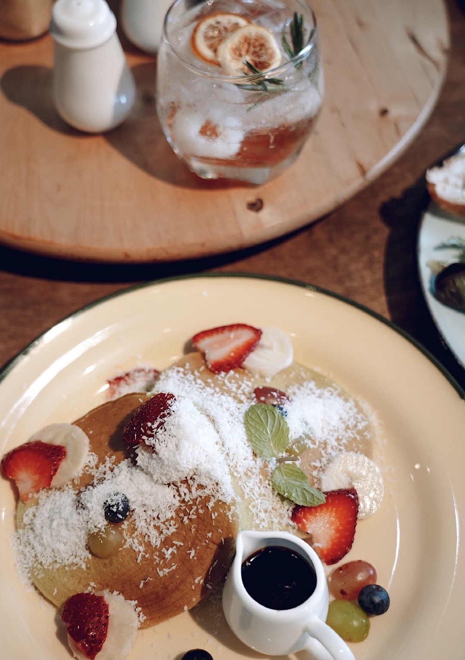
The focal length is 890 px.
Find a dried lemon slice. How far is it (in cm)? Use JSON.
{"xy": [248, 51], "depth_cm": 46.8}
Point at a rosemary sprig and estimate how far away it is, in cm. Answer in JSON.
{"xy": [294, 38], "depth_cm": 47.5}
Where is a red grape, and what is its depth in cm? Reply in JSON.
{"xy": [351, 579], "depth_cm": 40.5}
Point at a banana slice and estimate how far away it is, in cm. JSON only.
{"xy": [355, 479], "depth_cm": 42.7}
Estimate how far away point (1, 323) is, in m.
0.489
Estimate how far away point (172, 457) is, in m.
0.393
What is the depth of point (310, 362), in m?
0.473
